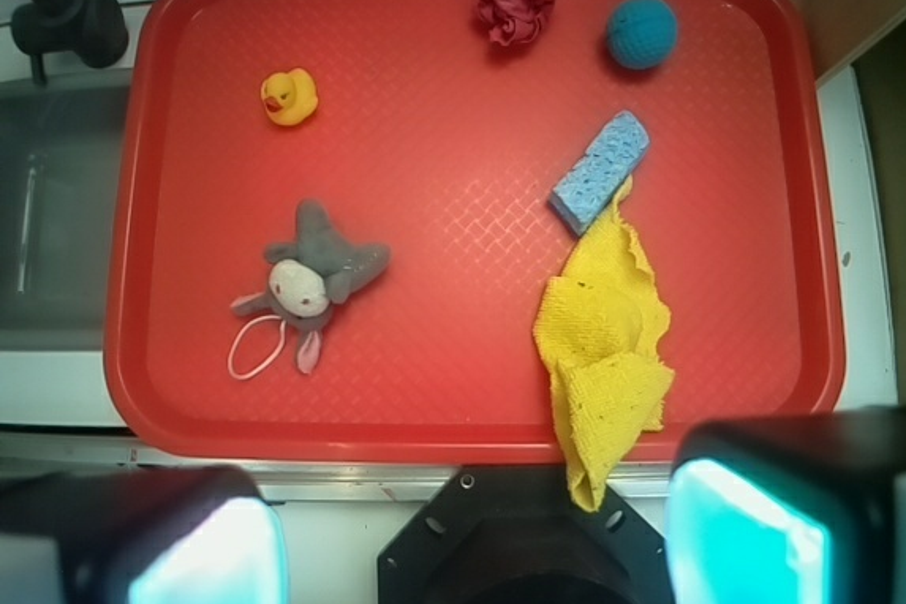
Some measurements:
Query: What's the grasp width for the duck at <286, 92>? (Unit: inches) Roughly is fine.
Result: 1 inch.
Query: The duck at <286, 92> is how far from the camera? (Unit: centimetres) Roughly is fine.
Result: 29 centimetres.
